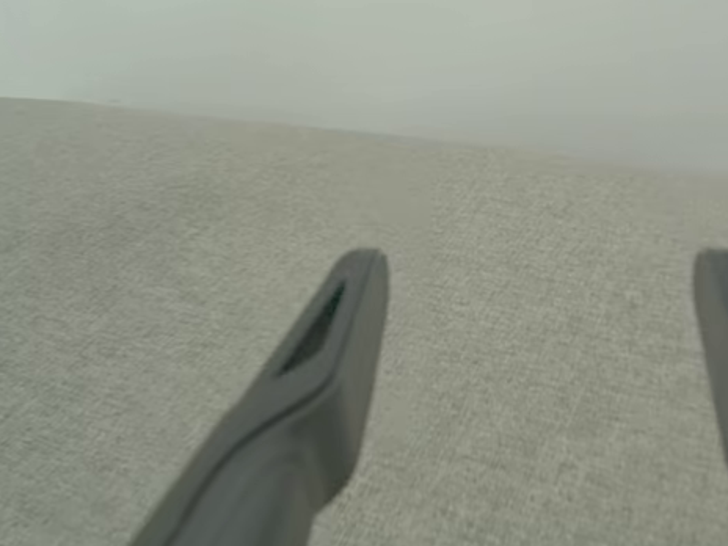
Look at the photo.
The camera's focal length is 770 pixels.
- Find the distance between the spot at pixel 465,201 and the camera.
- 35.0 centimeters
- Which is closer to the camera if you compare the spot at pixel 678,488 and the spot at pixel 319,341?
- the spot at pixel 319,341
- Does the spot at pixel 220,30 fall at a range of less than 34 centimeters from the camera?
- nope
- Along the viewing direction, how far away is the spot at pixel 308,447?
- 8.5 centimeters
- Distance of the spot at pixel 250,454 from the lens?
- 8.1 centimeters
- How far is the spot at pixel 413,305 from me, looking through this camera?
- 28.5 centimeters
